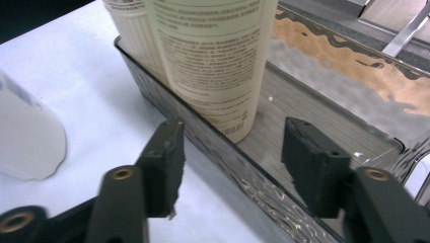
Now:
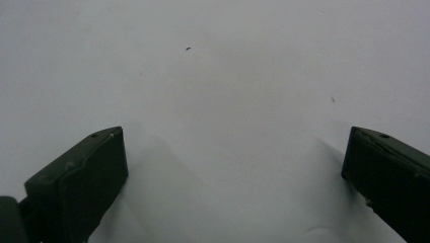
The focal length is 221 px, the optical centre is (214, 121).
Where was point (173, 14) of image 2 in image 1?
out of view
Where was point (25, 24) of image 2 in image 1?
out of view
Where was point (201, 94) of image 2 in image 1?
out of view
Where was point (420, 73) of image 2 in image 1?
out of view
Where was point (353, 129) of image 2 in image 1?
on the gripper
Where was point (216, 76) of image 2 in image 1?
out of view
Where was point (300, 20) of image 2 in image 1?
out of view
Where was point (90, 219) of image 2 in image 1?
on the gripper
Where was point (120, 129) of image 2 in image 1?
on the gripper
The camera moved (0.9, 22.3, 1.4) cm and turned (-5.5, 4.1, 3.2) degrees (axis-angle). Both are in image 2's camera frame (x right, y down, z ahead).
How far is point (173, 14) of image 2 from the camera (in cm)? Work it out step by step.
Match in image 1: out of view, so can't triangulate
Estimated depth: about 14.1 cm
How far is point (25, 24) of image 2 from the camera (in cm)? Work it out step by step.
Match in image 1: out of view, so can't triangulate
Estimated depth: about 13.7 cm
